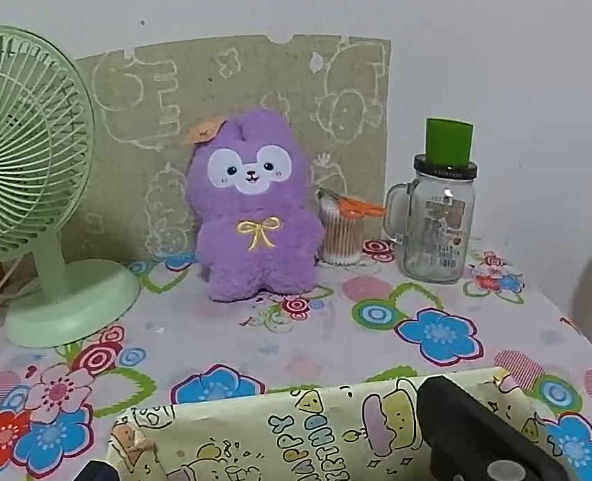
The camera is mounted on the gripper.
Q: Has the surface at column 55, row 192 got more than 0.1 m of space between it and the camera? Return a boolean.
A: true
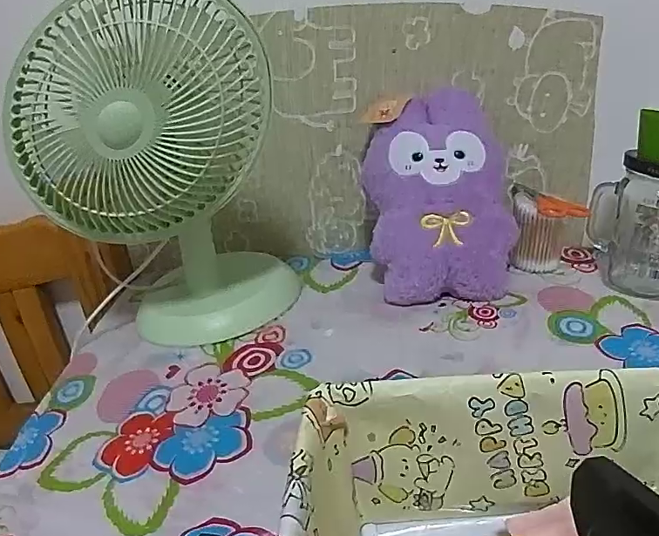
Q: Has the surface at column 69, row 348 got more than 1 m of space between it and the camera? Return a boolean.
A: false
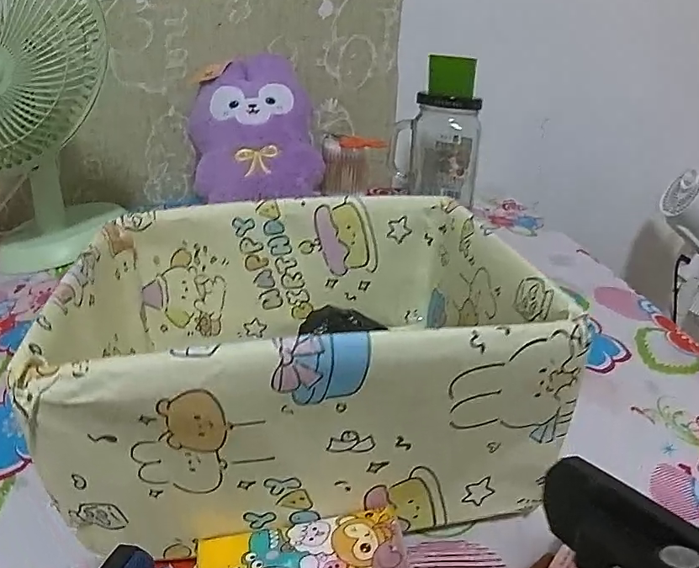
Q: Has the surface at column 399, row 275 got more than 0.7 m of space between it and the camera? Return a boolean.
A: false
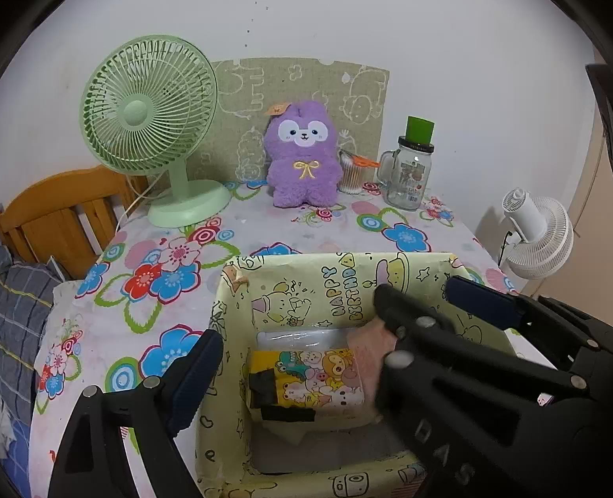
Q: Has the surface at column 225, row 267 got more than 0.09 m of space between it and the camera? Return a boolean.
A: true
